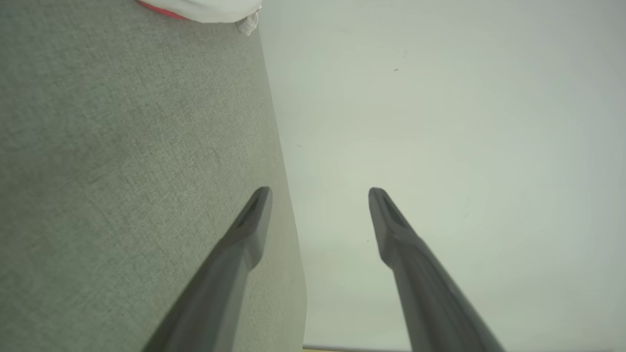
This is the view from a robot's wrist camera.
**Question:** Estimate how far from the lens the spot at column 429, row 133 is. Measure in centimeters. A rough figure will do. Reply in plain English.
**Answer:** In this image, the depth of the spot at column 429, row 133 is roughly 63 centimeters.

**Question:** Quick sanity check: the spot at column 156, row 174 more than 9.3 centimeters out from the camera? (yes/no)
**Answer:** Yes.

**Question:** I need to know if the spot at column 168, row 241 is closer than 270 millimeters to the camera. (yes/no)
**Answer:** Yes.

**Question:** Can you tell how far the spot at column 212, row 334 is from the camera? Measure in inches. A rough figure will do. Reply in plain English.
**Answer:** The distance from the camera to the spot at column 212, row 334 is 2 inches.

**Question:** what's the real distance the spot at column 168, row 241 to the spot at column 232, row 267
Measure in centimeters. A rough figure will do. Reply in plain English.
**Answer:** In the real scene, the spot at column 168, row 241 and the spot at column 232, row 267 are separated by 12 centimeters, point to point.

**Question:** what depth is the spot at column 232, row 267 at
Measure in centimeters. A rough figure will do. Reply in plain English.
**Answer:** From the viewpoint of this photo, the spot at column 232, row 267 is 7 centimeters away.

